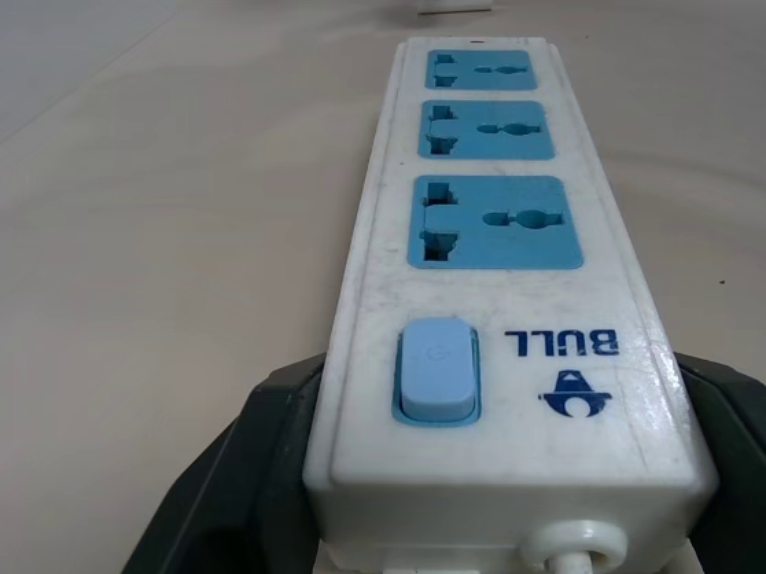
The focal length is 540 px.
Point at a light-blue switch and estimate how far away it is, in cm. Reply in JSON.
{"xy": [435, 368], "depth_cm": 7.8}
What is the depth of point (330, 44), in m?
0.285
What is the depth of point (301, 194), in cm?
17.9
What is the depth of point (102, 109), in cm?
24.1
